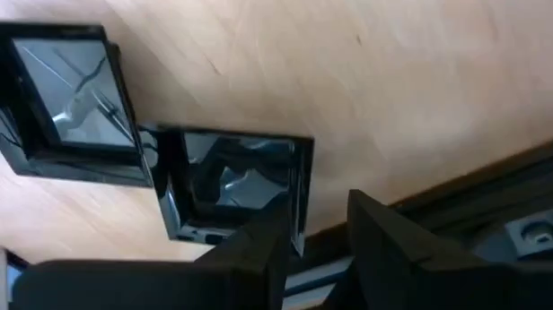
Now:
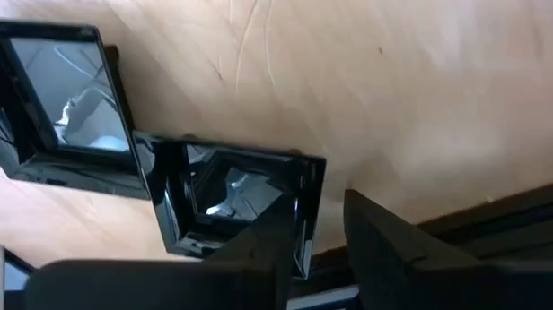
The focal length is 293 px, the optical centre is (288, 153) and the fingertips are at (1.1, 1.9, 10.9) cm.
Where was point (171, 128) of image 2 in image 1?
[172, 119]
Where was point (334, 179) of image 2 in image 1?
[323, 159]
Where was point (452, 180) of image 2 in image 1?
[430, 156]
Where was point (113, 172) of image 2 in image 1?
[115, 165]
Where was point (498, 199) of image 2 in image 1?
[472, 171]
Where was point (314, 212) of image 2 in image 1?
[306, 194]
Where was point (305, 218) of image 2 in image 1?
[298, 197]
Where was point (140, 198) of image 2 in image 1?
[143, 187]
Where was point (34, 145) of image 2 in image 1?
[40, 142]
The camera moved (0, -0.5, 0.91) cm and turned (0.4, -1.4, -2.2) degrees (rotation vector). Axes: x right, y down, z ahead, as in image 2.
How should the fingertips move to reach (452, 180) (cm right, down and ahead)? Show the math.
Same point in image 1: (430, 156)
Lens distortion: small
Without the rotation = (430, 156) rotated by (-0.4, 1.4, 2.2) degrees = (439, 164)
Parallax in y = 164 - 180 = -16 px
Pixels from centre = 164 - 153 = 11 px
Depth = (focal length · move down - pixels from centre · move ahead) / parallax = (293 · (-0.5) - 11 · 0.91) / (-16) = (-146.5 - 10.01) / (-16) = -156.51 / (-16) = 9.8 cm
Right of the camera = (x - centre x) · depth / focal length = (452 - 288) · 9.8 / 293 = 5.5 cm
Down from the camera = (y - centre y) · depth / focal length = (180 - 153) · 9.8 / 293 = 0.9 cm
Offset = (right, down, depth) - fingertips = (5.5, 0.9, 9.8) - (1.1, 1.9, 10.9) = (4.4, -1.0, -1.1) cm
Would the fingertips close on that exact spot? maybe
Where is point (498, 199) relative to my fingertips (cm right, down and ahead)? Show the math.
Same point in image 1: (472, 171)
Lens distortion: small
Without the rotation = (472, 171) rotated by (-0.4, 1.4, 2.2) degrees = (481, 181)
Parallax in y = 181 - 199 = -18 px
Pixels from centre = 181 - 153 = 28 px
Depth = (focal length · move down - pixels from centre · move ahead) / parallax = (293 · (-0.5) - 28 · 0.91) / (-18) = (-146.5 - 25.48) / (-18) = -171.98 / (-18) = 9.6 cm
Right of the camera = (x - centre x) · depth / focal length = (498 - 288) · 9.6 / 293 = 6.9 cm
Down from the camera = (y - centre y) · depth / focal length = (199 - 153) · 9.6 / 293 = 1.5 cm
Offset = (right, down, depth) - fingertips = (6.9, 1.5, 9.6) - (1.1, 1.9, 10.9) = (5.8, -0.4, -1.3) cm
Would the fingertips close on that exact spot? no
